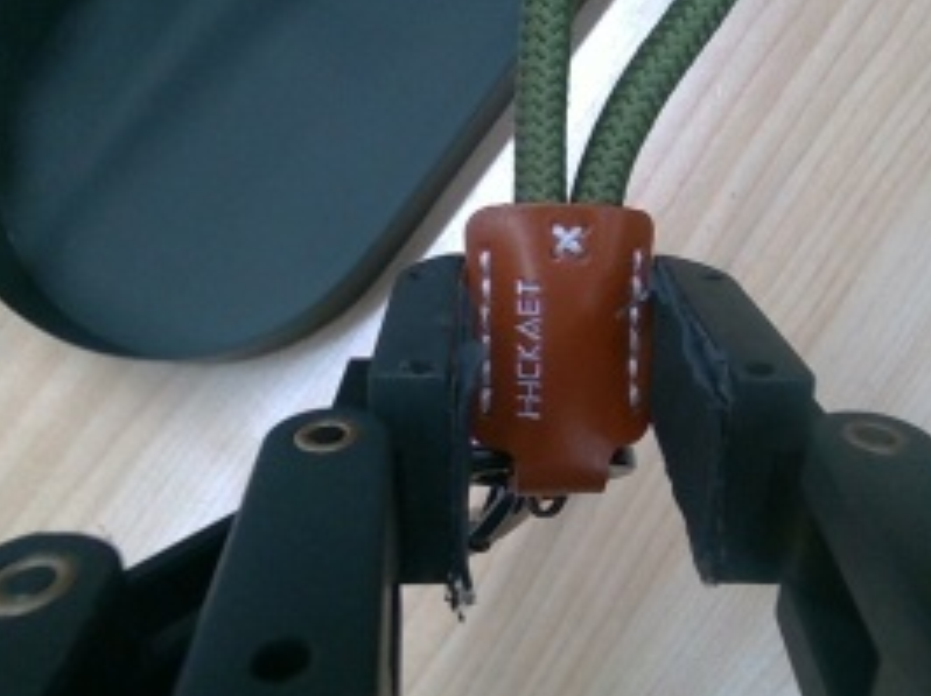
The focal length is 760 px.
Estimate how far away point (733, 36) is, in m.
0.256
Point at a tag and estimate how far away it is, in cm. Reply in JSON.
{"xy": [554, 253], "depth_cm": 9.2}
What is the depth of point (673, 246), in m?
0.249
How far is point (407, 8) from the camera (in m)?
0.262
